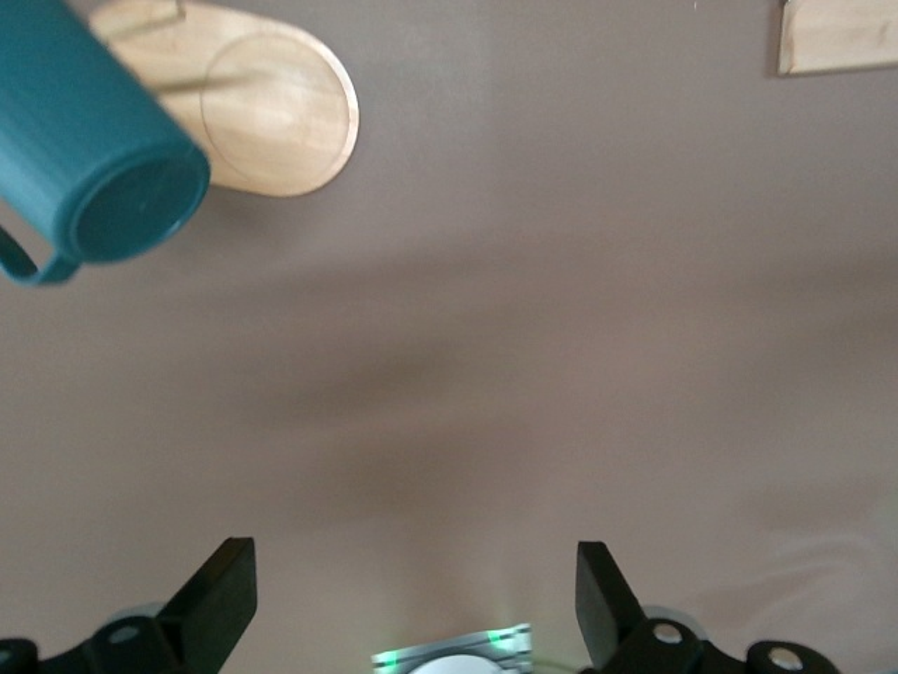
<question>Estimate the sideways and vertical offset of the cup at column 101, row 172 from the gripper's line of sight. In m, please.</question>
<answer>0.14 left, then 0.13 up</answer>
<question>Question for the scene: gripper goes 0.1 meters ahead in its facing direction — is the cup at column 101, row 172 still beyond it?</question>
<answer>No.</answer>
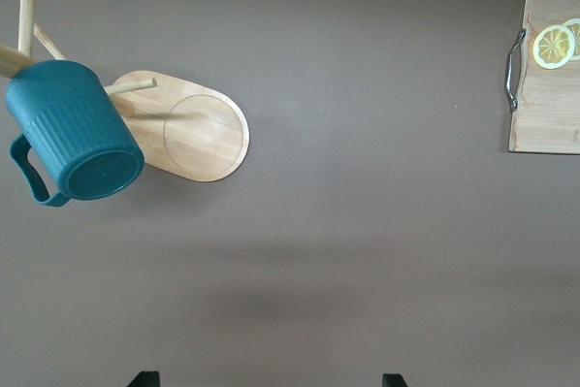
<question>Estimate the sideways and vertical offset of the cup at column 57, row 101 from the gripper's line of sight. In m, please.</question>
<answer>0.19 left, then 0.16 up</answer>
<question>Question for the scene: gripper goes 0.074 meters ahead in its facing direction — is the cup at column 57, row 101 still beyond it?</question>
<answer>Yes.</answer>
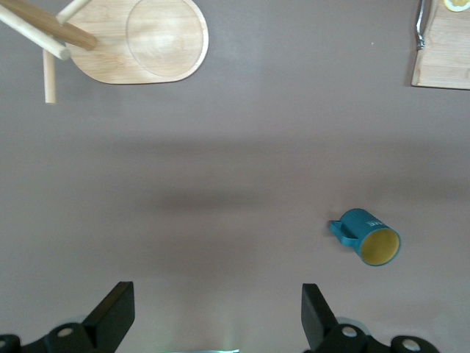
<question>Question for the scene: gripper goes 0.5 meters ahead in its facing direction — is the cup at column 358, row 231 still beyond it?</question>
<answer>No.</answer>
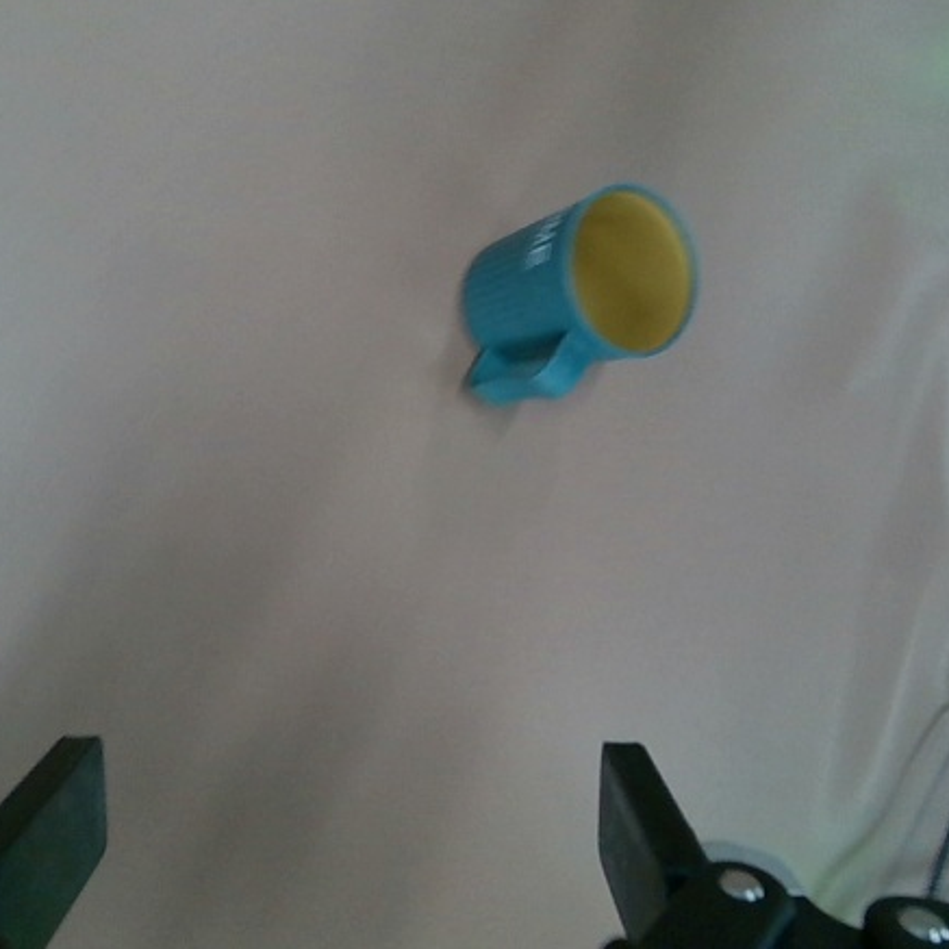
<question>Question for the scene: gripper goes 0.4 meters ahead in its facing direction — is the cup at column 539, row 324 still beyond it?</question>
<answer>No.</answer>
